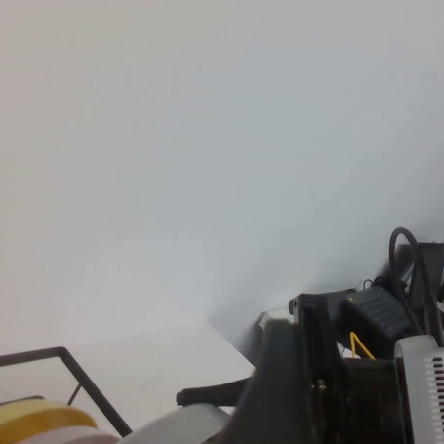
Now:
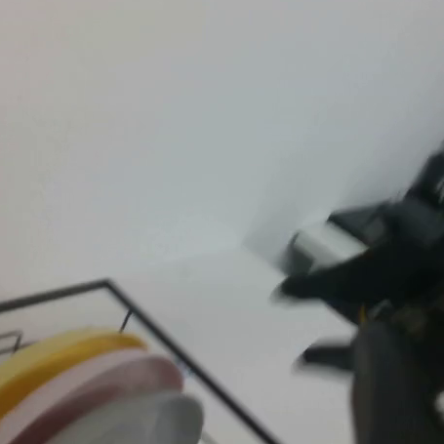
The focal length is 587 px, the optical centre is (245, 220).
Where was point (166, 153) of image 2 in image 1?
[140, 226]
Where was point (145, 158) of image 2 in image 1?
[119, 229]
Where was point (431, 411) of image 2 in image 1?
on the gripper
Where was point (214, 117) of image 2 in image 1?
[191, 195]
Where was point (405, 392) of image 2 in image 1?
on the gripper
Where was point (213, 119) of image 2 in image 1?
[190, 197]
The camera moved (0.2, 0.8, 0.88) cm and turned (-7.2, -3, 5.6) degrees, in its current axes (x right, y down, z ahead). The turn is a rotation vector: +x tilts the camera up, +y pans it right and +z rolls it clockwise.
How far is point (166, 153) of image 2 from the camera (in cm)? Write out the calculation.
Same point in image 1: (140, 226)
Lens distortion: small
Corrected for the turn = (140, 226) rotated by (7.2, 3, -5.6) degrees = (168, 161)
Disparity in y = 161 − 153 = 8 px, too small to triangulate
Estimated depth ≈ 70.0 cm
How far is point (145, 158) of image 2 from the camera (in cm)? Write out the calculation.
Same point in image 1: (119, 229)
Lens distortion: small
Corrected for the turn = (119, 229) rotated by (7.2, 3, -5.6) degrees = (148, 166)
Disparity in y = 166 − 158 = 8 px, too small to triangulate
Estimated depth ≈ 67.9 cm
